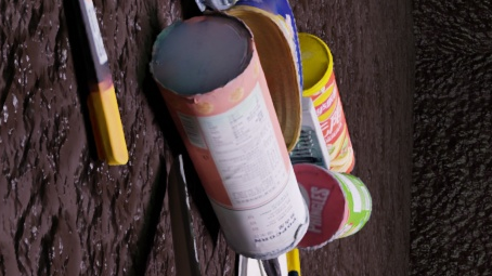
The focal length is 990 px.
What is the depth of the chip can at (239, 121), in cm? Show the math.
Opposite edges: (190, 18), (269, 259)
True span across the line of sight: about 18.1 cm
Span in the image = sqrt((269 - 190)^2 + (259 - 18)^2) = 254 px
Depth = focal length * true span / span in the image = 990 * 18.1 / 254 = 70.5 cm
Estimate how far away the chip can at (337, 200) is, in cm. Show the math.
Opposite edges: (314, 164), (314, 248)
True span across the line of sight: about 7.9 cm
Span in the image = 248 - 164 = 84 px
Depth = focal length * true span / span in the image = 990 * 7.9 / 84 = 93.1 cm
